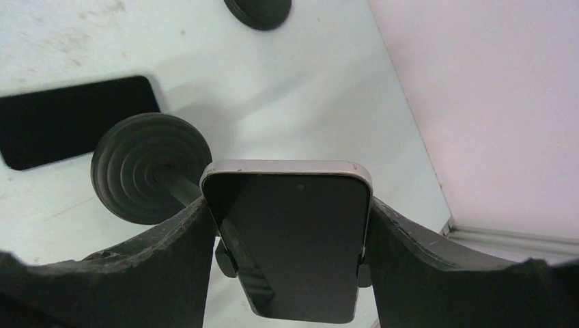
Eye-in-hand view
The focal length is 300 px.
Question: Report the depth value at the spot at x=24, y=293.
(A) 4.5 centimeters (B) 17.1 centimeters (C) 8.7 centimeters (D) 33.5 centimeters
Answer: A

Question: is the dark-screened phone at x=293, y=240 closer than 8.9 centimeters to the camera
(A) Yes (B) No
Answer: B

Question: How far away does the spot at x=514, y=82 sit from the point where this was shot?
(A) 75.8 centimeters (B) 48.6 centimeters
Answer: B

Question: Where along the depth axis is the spot at x=468, y=101, counting from the camera?
(A) 205.4 centimeters (B) 106.5 centimeters (C) 55.3 centimeters
Answer: C

Question: At what distance from the camera does the spot at x=501, y=61 appear?
(A) 22.6 centimeters (B) 48.3 centimeters
Answer: B

Question: Checking: how far is the spot at x=41, y=33 from my camera right now?
(A) 29.0 centimeters (B) 48.8 centimeters
Answer: A

